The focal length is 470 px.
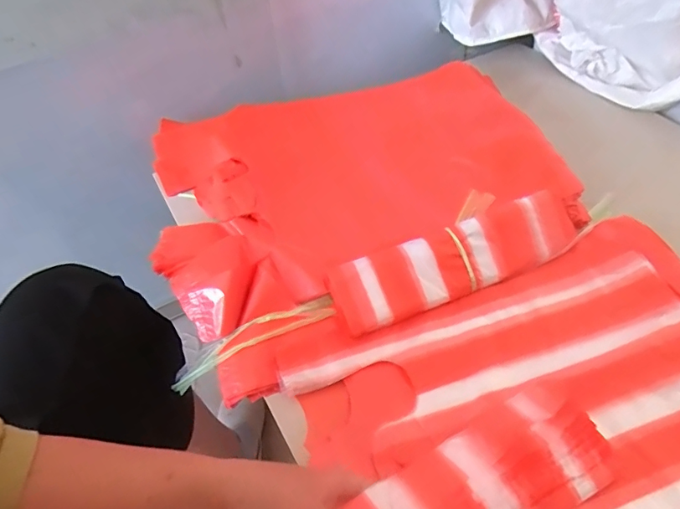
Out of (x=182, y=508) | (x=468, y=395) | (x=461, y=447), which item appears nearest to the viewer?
(x=182, y=508)

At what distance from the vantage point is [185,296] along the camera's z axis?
1.811ft

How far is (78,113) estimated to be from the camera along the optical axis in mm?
773

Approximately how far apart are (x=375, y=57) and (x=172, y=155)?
0.462m

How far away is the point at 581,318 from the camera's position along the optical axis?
534 millimetres

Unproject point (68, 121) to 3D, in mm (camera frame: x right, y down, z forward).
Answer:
(-445, -218, 775)

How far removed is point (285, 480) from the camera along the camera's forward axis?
36.6 cm

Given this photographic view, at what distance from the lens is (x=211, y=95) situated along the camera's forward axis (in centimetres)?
83.2

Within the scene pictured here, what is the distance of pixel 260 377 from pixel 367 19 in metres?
0.688

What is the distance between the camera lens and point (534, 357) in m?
0.509

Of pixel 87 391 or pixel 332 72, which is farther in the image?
pixel 332 72

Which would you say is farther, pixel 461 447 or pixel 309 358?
pixel 309 358

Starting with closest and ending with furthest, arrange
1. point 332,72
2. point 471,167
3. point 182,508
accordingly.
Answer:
point 182,508 < point 471,167 < point 332,72

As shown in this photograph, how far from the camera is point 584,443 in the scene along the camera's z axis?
41.4 centimetres

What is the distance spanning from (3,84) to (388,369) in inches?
25.54

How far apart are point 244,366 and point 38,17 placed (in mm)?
586

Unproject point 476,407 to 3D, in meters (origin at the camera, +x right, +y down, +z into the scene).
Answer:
(0.136, 0.152, 0.469)

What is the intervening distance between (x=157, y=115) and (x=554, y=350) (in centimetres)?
74.2

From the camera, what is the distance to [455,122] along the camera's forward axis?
0.677m

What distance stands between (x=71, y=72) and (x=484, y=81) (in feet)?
2.089

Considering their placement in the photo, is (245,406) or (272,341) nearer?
(272,341)

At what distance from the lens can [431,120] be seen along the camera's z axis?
0.682 m

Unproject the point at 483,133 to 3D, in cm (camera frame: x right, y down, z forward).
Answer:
(20.1, -16.9, 66.1)
